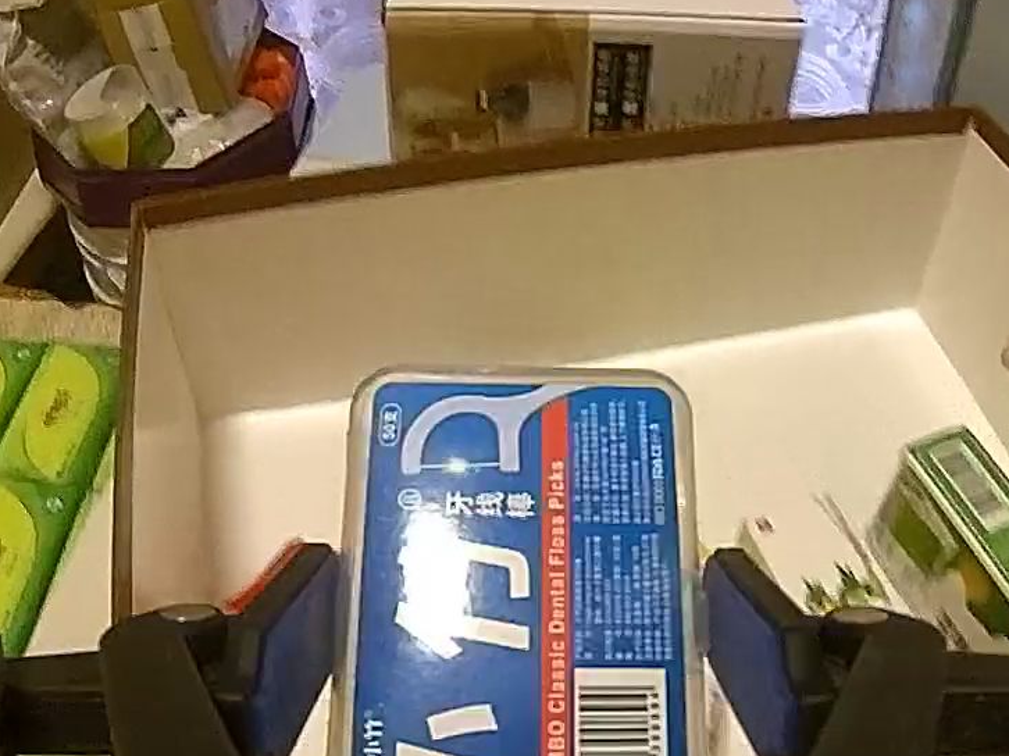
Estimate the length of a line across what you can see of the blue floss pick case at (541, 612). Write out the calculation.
Actual size ≈ 4.9 cm
Edges: (342, 612), (691, 612)
Size in the image = 691 − 342 = 349 px
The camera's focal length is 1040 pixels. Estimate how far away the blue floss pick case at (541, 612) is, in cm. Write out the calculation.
Distance from the camera = focal length × actual size / size in the image = 1040 × 4.9 / 349 = 14.6 cm
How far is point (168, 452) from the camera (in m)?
0.335
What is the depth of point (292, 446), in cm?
41.7
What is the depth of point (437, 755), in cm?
13.1
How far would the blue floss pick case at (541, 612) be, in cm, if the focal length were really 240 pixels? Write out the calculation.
Distance from the camera = focal length × actual size / size in the image = 240 × 4.9 / 349 = 3.4 cm
